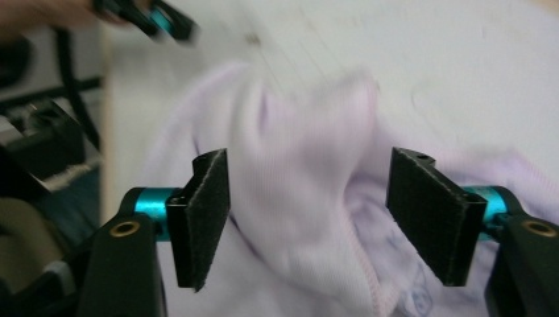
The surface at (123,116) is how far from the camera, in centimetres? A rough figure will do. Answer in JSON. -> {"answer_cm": 28}
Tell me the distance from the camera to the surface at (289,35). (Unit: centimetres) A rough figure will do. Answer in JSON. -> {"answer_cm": 33}
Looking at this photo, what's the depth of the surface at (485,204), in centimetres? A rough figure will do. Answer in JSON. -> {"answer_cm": 7}
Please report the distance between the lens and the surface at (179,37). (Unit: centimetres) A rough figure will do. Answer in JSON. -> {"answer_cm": 26}
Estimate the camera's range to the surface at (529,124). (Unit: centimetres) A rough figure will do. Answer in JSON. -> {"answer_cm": 24}
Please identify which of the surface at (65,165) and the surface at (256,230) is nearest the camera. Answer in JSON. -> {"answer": "surface at (256,230)"}
